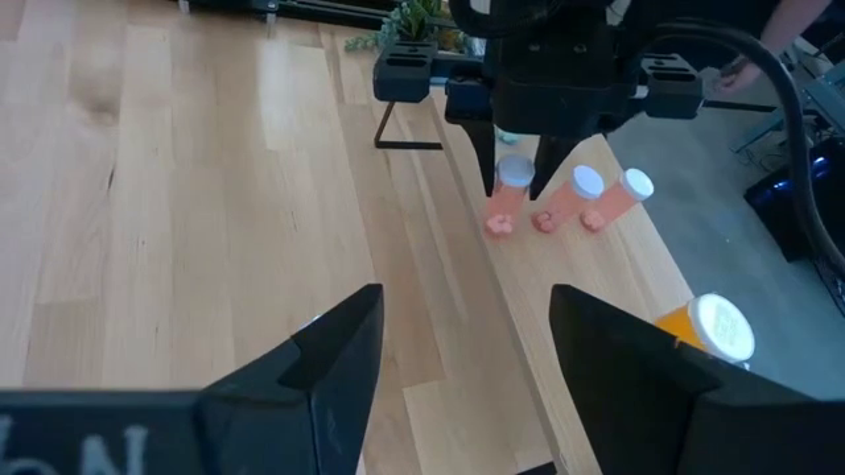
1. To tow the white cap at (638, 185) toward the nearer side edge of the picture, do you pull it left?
No
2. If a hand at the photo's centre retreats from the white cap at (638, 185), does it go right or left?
Left
